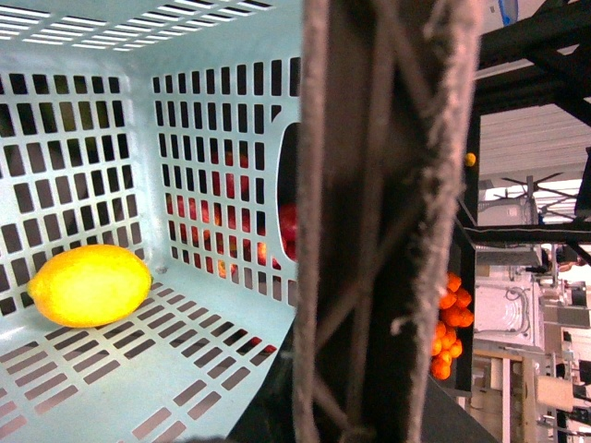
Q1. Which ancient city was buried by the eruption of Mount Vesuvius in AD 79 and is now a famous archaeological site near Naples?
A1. Pompeii

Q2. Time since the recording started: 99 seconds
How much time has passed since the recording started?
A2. 99 seconds have passed since the recording started.

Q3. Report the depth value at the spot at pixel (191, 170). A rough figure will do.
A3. 31 cm.

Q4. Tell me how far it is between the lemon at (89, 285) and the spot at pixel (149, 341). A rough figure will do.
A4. 6 cm.

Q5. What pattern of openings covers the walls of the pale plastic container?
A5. The walls are covered in a grid of rows of small, roughly rectangular holes.

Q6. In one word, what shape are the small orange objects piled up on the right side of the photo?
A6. Round

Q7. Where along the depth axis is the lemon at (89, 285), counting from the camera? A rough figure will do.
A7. 26 cm.

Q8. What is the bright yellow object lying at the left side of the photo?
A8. A lemon

